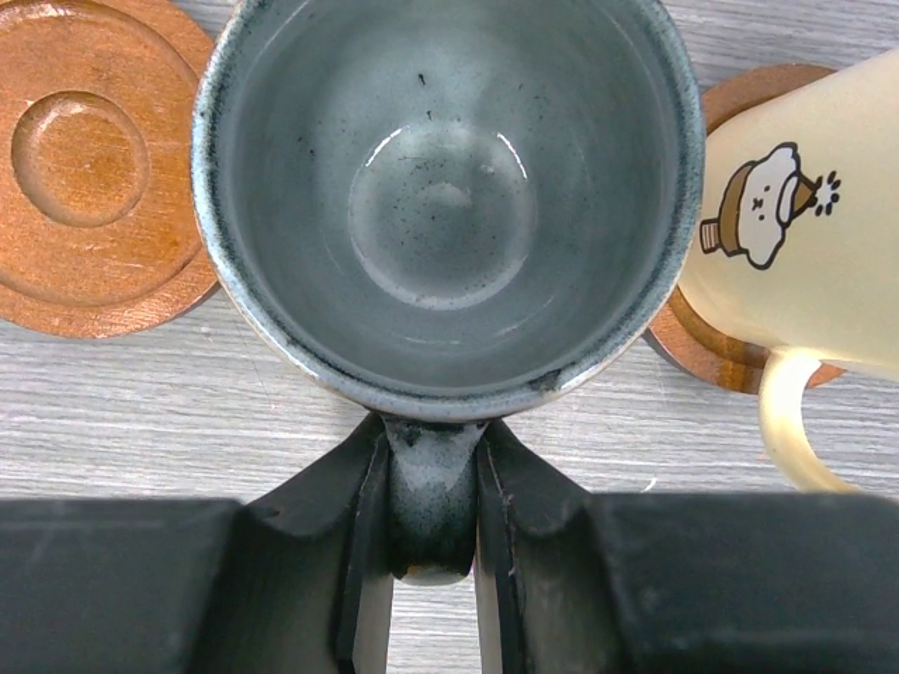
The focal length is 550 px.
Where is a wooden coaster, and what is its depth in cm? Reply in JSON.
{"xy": [104, 259], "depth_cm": 17.2}
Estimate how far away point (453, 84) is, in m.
0.12
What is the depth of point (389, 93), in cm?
11.8
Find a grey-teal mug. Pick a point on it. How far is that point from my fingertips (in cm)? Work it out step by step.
Where the fingertips would meet: pixel (433, 409), depth ≈ 14.9 cm
Grey-teal mug: pixel (447, 190), depth ≈ 12.9 cm
Ahead = object depth − fingertip depth = 12.9 − 14.9 = -2.0 cm
Right of the fingertips ≈ 0.3 cm
Down from the fingertips ≈ -5.4 cm
Straight-line distance = √(ahead² + right² + down²) = √((-2.0)² + 0.3² + (-5.4)²) = 5.8 cm
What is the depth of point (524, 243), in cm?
12.9
